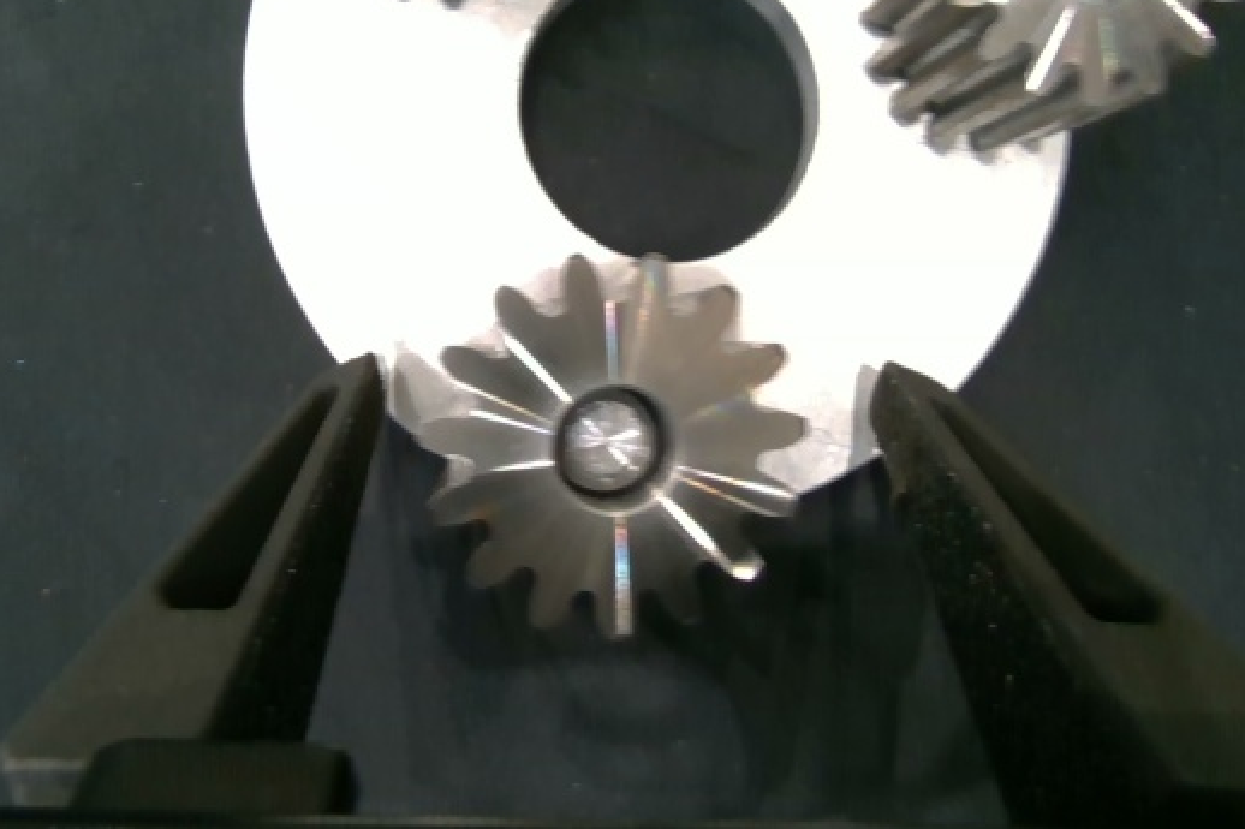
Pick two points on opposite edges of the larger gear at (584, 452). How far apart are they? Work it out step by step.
True size ≈ 4.6 cm
Opposite edges: (434, 498), (751, 402)
Size in pixels = √((751 - 434)² + (498 - 402)²) = 331 px
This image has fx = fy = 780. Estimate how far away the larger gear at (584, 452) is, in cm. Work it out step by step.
Depth = focal length × true size / size in pixels = 780 × 4.6 / 331 = 10.8 cm
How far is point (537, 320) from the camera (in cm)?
11.1
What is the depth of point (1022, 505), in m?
0.094
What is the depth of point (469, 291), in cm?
12.6
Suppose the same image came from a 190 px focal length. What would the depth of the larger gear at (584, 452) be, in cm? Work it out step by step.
Depth = focal length × true size / size in pixels = 190 × 4.6 / 331 = 2.6 cm
